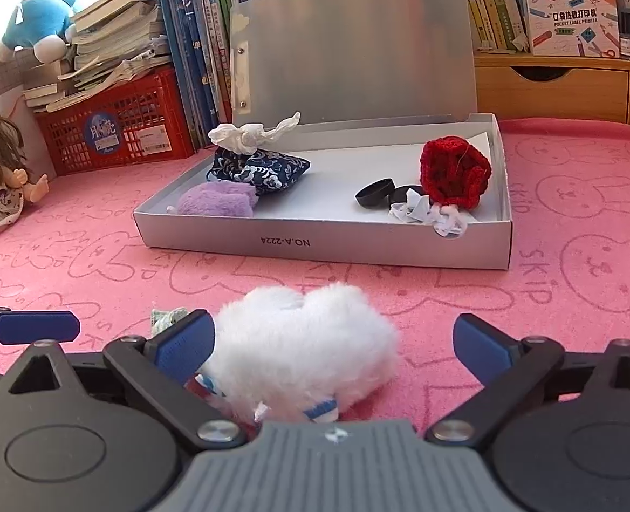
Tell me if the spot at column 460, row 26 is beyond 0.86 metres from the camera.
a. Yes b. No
b.
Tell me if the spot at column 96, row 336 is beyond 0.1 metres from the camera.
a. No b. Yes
b.
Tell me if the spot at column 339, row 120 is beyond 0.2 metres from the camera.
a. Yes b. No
a.
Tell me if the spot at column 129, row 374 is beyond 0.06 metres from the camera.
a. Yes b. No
a.
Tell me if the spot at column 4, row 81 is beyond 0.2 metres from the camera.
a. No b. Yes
b.
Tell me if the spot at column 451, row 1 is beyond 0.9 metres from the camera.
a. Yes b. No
b.
